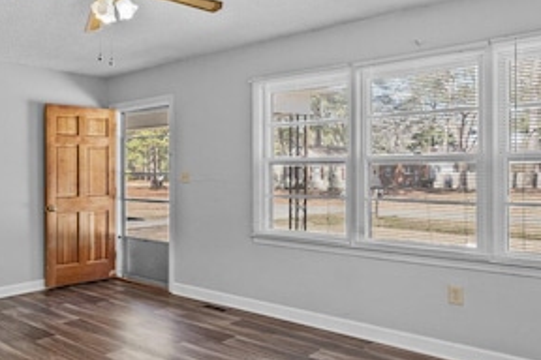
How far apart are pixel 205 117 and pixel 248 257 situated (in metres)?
1.41

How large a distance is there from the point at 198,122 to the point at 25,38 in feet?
6.06

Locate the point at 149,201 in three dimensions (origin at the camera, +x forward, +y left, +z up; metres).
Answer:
(6.15, 1.47, -0.26)

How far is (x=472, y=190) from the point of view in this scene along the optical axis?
3.95 m

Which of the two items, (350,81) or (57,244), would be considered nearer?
(350,81)

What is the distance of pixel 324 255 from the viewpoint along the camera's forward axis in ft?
14.6

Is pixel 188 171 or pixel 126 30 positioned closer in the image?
pixel 126 30

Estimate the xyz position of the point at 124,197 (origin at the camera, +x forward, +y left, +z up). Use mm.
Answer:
(6088, 1761, -214)

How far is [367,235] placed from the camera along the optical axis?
14.2 feet

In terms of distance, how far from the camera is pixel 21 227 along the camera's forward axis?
494 centimetres

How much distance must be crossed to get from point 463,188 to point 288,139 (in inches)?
56.2

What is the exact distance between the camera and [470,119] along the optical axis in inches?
155

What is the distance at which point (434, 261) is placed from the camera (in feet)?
13.1

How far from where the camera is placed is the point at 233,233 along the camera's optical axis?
16.2 feet

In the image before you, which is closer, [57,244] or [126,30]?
[126,30]

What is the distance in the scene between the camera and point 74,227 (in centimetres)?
533

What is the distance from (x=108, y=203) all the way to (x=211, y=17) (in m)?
2.71

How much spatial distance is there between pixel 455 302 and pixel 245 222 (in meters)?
1.77

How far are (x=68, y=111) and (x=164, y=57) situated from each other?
1183 millimetres

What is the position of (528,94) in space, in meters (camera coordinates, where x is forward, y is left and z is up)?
(3.71, -1.51, 0.53)

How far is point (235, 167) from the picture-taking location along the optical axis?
4.94m
